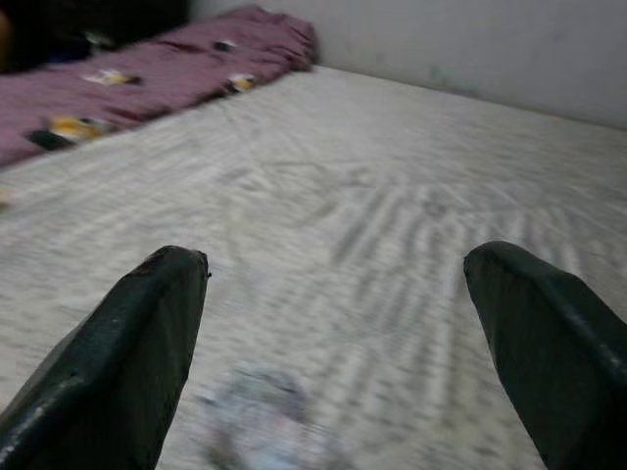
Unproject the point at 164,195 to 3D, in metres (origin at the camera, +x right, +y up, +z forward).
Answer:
(-0.208, 0.054, 0.556)

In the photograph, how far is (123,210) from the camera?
0.516 m

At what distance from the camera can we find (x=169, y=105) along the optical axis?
2.747ft

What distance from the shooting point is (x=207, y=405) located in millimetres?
299

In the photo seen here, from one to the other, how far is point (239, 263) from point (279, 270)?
0.150ft

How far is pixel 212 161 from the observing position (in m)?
0.661

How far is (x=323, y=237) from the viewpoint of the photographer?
1.656 feet

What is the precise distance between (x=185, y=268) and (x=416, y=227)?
491 mm

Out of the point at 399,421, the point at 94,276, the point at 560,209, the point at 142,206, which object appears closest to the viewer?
the point at 399,421

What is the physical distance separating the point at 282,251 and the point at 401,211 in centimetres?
20.3

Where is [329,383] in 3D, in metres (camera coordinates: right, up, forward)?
(0.014, -0.123, 0.327)

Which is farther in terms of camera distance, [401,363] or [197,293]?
[401,363]

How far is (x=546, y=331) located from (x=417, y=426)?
26.8 centimetres

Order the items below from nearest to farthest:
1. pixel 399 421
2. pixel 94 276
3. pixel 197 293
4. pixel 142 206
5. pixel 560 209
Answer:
1. pixel 197 293
2. pixel 399 421
3. pixel 94 276
4. pixel 142 206
5. pixel 560 209

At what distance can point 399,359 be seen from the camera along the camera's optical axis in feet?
1.159

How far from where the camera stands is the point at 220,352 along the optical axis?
341 millimetres

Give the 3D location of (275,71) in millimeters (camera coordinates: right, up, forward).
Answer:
(-106, 463, 1134)

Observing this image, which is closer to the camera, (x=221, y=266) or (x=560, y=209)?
(x=221, y=266)

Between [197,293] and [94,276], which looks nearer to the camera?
[197,293]

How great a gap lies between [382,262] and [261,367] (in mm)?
204

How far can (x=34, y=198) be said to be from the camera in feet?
1.705

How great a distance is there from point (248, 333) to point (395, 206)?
0.321 meters

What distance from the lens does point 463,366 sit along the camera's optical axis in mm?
354
